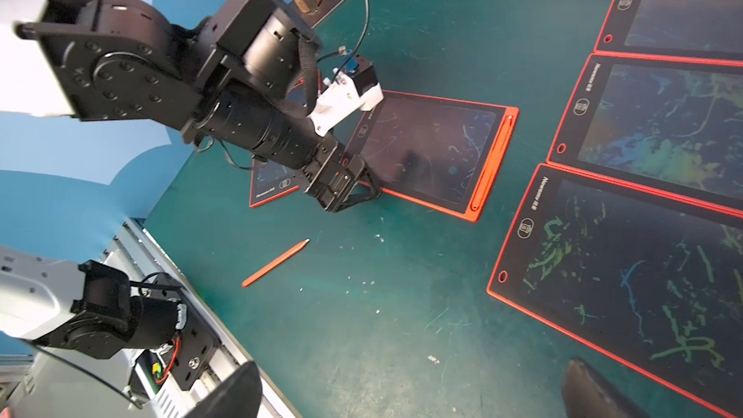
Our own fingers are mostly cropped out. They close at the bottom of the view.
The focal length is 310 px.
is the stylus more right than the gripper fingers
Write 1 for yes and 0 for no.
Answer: 0
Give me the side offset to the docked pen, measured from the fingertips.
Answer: 3.9 in right
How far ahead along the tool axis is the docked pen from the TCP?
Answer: 11.5 in
